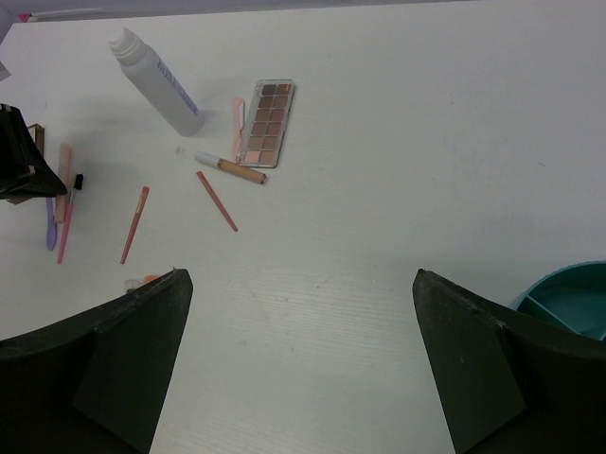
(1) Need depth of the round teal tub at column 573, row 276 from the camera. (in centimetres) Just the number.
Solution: 27.3
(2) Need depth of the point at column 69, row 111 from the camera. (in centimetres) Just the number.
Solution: 59.1
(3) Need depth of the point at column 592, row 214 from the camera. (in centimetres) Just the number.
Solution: 35.4
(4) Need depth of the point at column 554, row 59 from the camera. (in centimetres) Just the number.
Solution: 42.3
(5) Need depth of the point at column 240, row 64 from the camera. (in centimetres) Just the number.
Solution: 53.8
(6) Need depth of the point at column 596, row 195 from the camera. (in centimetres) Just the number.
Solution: 35.9
